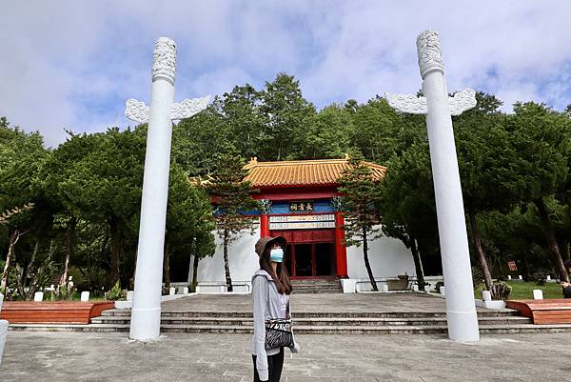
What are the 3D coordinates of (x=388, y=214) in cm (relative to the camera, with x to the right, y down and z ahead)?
(367, 85, 1189)

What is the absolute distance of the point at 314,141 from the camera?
2586cm

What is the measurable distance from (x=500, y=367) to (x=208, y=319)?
16.4ft

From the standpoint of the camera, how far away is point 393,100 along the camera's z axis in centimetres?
598

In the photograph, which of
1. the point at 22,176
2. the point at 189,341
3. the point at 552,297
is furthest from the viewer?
the point at 22,176

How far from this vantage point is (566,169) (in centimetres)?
821

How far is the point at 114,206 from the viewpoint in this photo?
9.55 m

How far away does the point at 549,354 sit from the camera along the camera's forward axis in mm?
4309

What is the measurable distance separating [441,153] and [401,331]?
3215 millimetres

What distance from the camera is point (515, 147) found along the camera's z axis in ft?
27.6

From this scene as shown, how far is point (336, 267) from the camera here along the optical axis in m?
14.7

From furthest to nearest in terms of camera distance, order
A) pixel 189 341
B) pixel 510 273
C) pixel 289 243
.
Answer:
pixel 510 273, pixel 289 243, pixel 189 341

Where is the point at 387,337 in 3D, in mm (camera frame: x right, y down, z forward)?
(1748, 2504, 5711)

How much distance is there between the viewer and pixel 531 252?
15445mm

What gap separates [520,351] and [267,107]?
89.7 feet

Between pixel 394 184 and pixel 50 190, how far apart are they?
35.7 feet

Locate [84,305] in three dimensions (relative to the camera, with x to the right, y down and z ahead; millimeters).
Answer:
(-4071, 2310, 6762)

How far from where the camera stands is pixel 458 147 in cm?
895

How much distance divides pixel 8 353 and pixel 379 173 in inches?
572

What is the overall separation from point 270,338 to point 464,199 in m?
8.28

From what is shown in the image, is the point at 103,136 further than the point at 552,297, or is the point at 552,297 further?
the point at 103,136

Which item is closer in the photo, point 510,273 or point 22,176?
point 22,176

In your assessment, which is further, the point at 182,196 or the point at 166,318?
the point at 182,196
